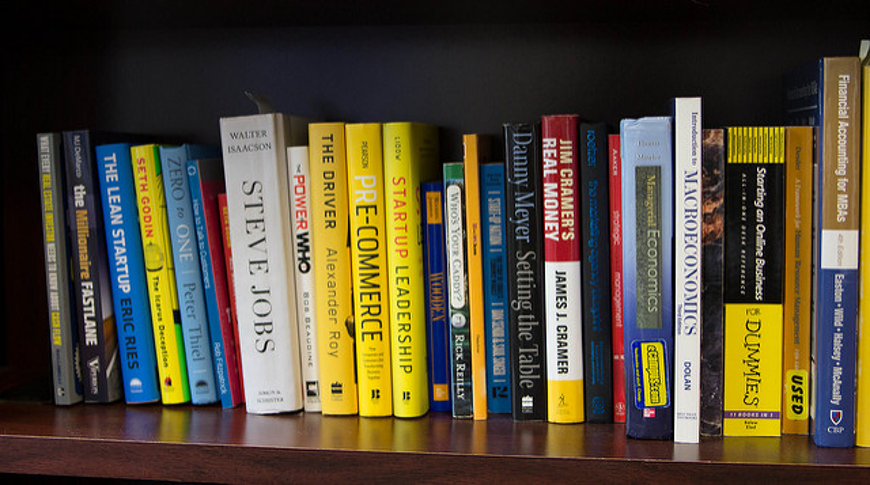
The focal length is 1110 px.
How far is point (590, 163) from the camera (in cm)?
84.4
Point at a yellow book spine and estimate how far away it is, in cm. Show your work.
Position in the image: (798, 279)
Endpoints: (795, 434), (801, 127)
Span in the image = √((801 − 795)² + (434 − 127)²) = 307 px
Actual span ≈ 22.8 cm
Depth = focal length × actual span / span in the image = 1110 × 22.8 / 307 = 82.4 cm
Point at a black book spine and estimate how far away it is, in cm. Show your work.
Position in the image: (594, 275)
Endpoints: (592, 125), (597, 421)
Span in the image = √((597 − 592)² + (421 − 125)²) = 296 px
Actual span ≈ 22.7 cm
Depth = focal length × actual span / span in the image = 1110 × 22.7 / 296 = 85.1 cm
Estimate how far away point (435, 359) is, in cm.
89.5
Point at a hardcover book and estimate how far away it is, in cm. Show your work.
Position in the image: (832, 238)
Endpoints: (829, 59), (838, 444)
Span in the image = √((838 − 829)² + (444 − 59)²) = 385 px
Actual span ≈ 28.0 cm
Depth = focal length × actual span / span in the image = 1110 × 28.0 / 385 = 80.7 cm
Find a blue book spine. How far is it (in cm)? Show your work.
Position in the image: (647, 275)
Endpoints: (647, 120), (650, 438)
Span in the image = √((650 − 647)² + (438 − 120)²) = 318 px
Actual span ≈ 23.6 cm
Depth = focal length × actual span / span in the image = 1110 × 23.6 / 318 = 82.4 cm
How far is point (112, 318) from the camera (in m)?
0.93
